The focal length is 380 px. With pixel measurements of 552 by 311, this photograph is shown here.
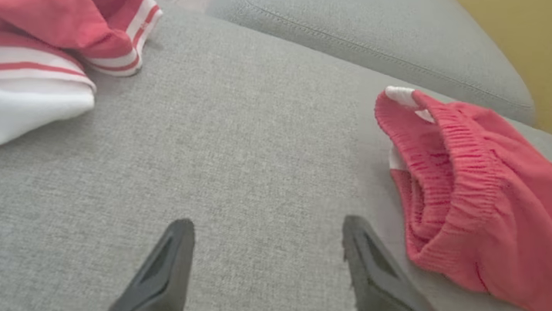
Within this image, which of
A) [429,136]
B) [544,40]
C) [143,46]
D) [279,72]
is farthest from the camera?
[544,40]

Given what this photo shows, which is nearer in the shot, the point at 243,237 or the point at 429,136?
the point at 243,237

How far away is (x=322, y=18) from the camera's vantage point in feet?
1.822

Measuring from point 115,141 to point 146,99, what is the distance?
0.139 ft

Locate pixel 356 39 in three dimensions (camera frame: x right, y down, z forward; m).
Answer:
(0.114, -0.163, 0.558)

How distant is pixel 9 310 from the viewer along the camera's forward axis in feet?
0.399

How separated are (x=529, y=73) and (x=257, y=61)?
660mm

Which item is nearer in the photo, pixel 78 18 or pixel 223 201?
pixel 223 201

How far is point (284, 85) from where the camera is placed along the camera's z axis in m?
0.292

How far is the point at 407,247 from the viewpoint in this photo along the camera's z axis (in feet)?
0.632

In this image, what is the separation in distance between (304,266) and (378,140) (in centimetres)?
13.0

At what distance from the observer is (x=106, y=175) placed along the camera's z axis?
17.4 centimetres

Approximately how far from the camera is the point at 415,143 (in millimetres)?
204

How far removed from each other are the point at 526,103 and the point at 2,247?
2.384 ft

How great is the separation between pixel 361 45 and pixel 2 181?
0.497 m

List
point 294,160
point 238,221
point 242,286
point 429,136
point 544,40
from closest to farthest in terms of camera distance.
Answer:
point 242,286 → point 238,221 → point 429,136 → point 294,160 → point 544,40

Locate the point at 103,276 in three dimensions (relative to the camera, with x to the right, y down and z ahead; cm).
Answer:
(-6.7, 4.7, 13.9)

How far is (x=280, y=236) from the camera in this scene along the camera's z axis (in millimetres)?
179

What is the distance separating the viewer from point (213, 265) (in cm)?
15.8

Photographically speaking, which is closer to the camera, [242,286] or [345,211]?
[242,286]

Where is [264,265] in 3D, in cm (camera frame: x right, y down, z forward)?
(-0.5, 4.9, 16.4)

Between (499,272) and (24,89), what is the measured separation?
23.2 cm

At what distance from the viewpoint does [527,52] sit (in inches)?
30.03
